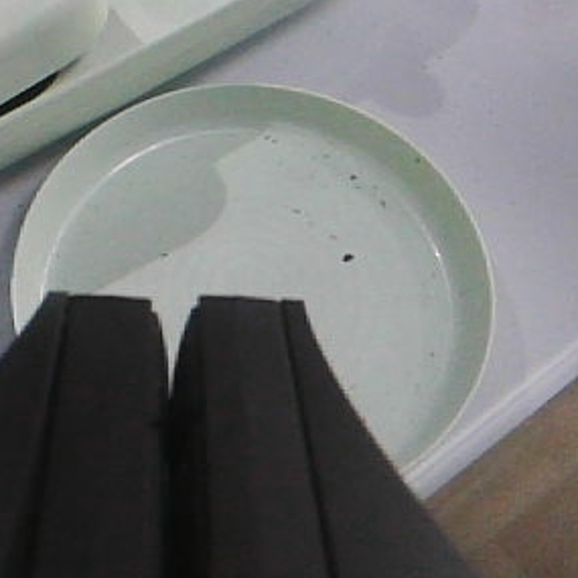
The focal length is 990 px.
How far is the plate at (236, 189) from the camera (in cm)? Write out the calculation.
Actual size: about 18.2 cm
Opposite edges: (53, 169), (490, 328)
Apparent size = sqrt((490 - 53)^2 + (328 - 169)^2) = 465 px
Depth = focal length * actual size / apparent size = 990 * 18.2 / 465 = 38.7 cm
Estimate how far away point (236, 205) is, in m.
0.42
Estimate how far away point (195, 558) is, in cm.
7.4
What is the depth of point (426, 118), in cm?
45.4
